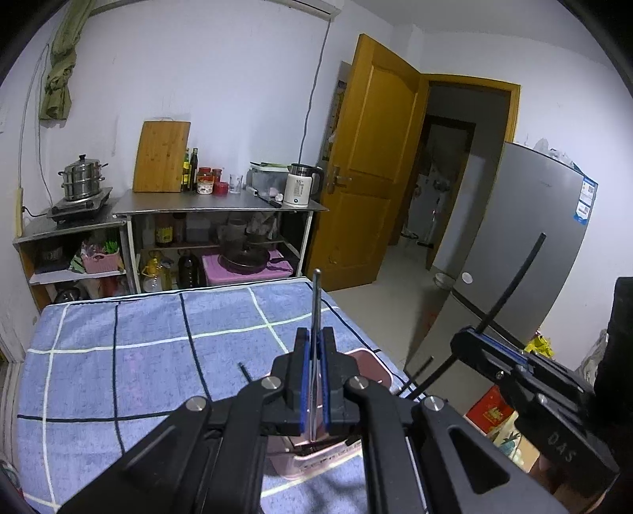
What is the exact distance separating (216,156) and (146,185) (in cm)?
47.7

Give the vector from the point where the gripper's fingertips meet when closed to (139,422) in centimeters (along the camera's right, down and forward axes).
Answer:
(-25.5, 18.7, 10.7)

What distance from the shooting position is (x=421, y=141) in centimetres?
287.8

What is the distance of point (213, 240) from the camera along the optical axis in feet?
4.822

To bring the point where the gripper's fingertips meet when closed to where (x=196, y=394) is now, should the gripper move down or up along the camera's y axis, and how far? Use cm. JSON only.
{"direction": "down", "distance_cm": 15.7}

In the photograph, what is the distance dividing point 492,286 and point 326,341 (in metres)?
1.103

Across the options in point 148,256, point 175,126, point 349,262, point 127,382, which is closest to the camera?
point 127,382

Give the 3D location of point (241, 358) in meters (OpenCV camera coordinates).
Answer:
(-0.128, 0.157, 0.410)

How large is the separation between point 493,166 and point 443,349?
2.236 meters

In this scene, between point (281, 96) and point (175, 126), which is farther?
point (281, 96)

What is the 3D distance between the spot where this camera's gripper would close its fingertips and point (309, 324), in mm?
407

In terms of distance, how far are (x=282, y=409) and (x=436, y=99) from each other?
3.662 meters

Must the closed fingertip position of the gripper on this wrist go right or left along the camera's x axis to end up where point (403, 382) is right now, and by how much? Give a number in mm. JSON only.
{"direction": "right", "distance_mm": 177}

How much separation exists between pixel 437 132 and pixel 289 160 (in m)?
2.561

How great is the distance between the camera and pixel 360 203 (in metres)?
1.686

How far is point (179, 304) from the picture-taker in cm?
47.8

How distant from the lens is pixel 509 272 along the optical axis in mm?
792

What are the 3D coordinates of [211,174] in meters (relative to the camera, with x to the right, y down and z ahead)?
(-0.626, -0.604, 1.335)

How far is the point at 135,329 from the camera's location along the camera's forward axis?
1.258 ft

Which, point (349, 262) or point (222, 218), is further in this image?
point (349, 262)

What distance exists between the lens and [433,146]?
2.932 m

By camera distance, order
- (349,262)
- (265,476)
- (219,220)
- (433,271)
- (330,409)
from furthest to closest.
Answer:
(433,271) > (349,262) > (219,220) > (265,476) > (330,409)

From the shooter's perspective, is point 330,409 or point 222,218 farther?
point 222,218

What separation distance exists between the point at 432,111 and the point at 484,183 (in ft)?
4.098

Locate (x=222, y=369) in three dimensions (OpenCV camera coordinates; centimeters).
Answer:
(-15.5, 16.8, 37.4)

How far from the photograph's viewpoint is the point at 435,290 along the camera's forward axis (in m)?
2.447

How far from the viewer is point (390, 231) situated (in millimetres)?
2047
